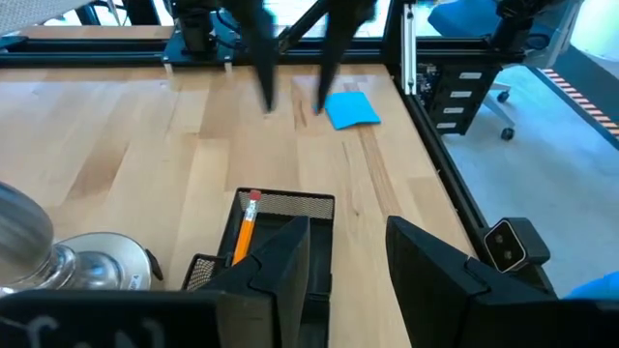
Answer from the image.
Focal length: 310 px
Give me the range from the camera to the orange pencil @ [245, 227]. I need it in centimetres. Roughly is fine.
21 centimetres.
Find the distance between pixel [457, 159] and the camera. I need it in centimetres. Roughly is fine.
161 centimetres.
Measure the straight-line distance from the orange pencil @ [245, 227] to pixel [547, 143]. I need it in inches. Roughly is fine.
81 inches.
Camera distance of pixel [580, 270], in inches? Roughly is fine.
48 inches.
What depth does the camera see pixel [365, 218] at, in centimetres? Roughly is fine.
37 centimetres.
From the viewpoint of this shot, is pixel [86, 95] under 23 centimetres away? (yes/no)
No.
